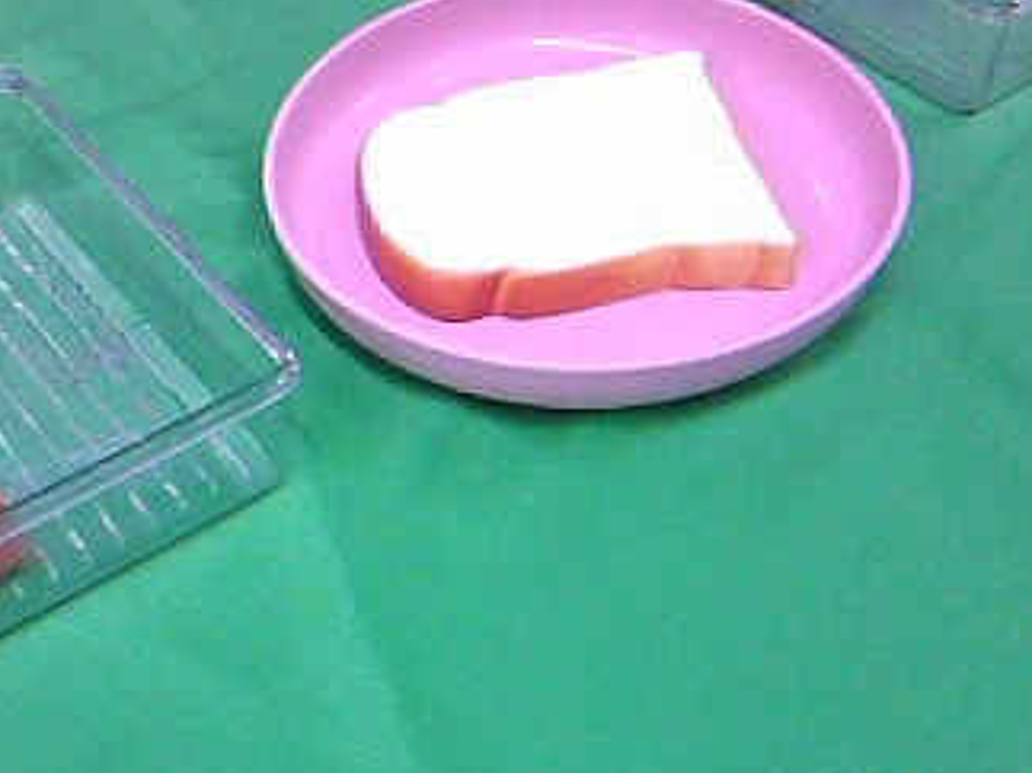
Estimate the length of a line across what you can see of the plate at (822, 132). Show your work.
Actual size ≈ 20.7 cm
Edges: (266, 190), (908, 190)
Size in the image = 908 − 266 = 642 px
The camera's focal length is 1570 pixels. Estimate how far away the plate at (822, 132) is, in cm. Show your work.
Depth = focal length × actual size / size in the image = 1570 × 20.7 / 642 = 50.6 cm
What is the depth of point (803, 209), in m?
0.53
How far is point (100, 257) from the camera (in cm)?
53.9
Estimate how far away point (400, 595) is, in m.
0.45
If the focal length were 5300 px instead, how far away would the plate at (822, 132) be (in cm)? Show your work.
Depth = focal length × actual size / size in the image = 5300 × 20.7 / 642 = 170.9 cm
